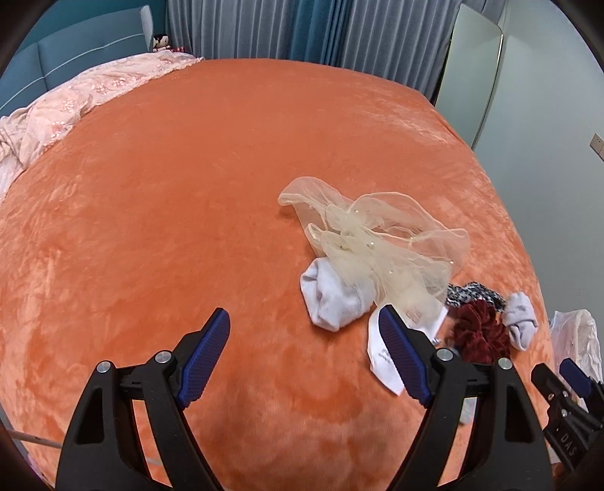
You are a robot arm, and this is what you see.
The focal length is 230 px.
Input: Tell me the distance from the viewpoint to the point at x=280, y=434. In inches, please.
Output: 5.1 in
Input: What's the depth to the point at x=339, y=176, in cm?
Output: 32.8 cm
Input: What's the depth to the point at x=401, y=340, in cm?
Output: 8.6 cm
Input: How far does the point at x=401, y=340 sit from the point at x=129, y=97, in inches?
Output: 44.1 in
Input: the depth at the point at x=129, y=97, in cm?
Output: 60.4 cm
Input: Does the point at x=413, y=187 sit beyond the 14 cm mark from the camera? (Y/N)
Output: Y
